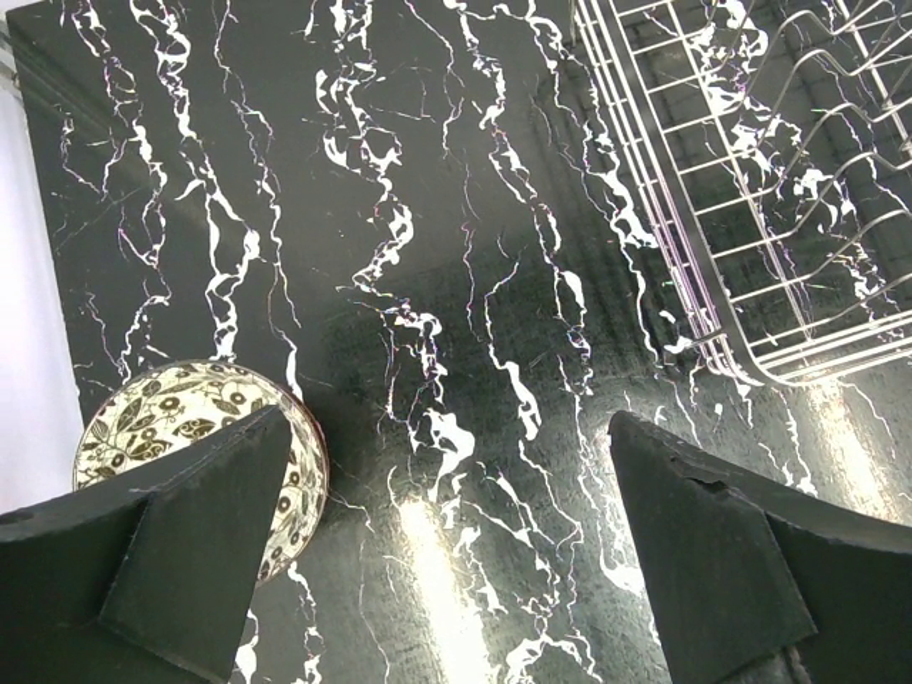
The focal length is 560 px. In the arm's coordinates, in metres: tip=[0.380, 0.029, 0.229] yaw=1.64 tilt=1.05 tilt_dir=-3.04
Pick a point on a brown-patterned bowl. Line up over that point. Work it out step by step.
Brown-patterned bowl: at (173, 405)
Going straight down, the gripper lands at: (469, 438)
Gap right in the picture ≈ -0.155 m
Gap up in the picture ≈ 0.014 m
Picture right, in the arm's axes = (cos(yaw), sin(yaw)) = (cos(1.64), sin(1.64)) = (-0.069, 0.998)
Picture up, in the arm's axes = (-sin(yaw), cos(yaw)) = (-0.998, -0.069)
Move = gap right * picture right + gap up * picture up = -0.155 * (-0.069, 0.998) + 0.014 * (-0.998, -0.069) = (-0.003, -0.156) m
Target = tip + move = (0.380, 0.029) + (-0.003, -0.156) = (0.377, -0.127) m
Distance to move = sqrt((-0.003)^2 + (-0.156)^2) = 0.156 m
Lined up before the move (within 0.02 m)? 0.156 >= 0.02, so no
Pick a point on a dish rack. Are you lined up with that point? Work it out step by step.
Dish rack: at (758, 114)
Going straight down, the gripper lands at: (469, 438)
Gap right in the picture ≈ 0.203 m
Gap up in the picture ≈ 0.227 m
Picture right, in the arm's axes = (cos(yaw), sin(yaw)) = (cos(1.64), sin(1.64)) = (-0.069, 0.998)
Picture up, in the arm's axes = (-sin(yaw), cos(yaw)) = (-0.998, -0.069)
Move = gap right * picture right + gap up * picture up = 0.203 * (-0.069, 0.998) + 0.227 * (-0.998, -0.069) = (-0.241, 0.187) m
Target = tip + move = (0.380, 0.029) + (-0.241, 0.187) = (0.139, 0.216) m
Distance to move = sqrt((-0.241)^2 + 0.187^2) = 0.305 m
Lined up (within 0.02 m)? 0.305 >= 0.02, so no
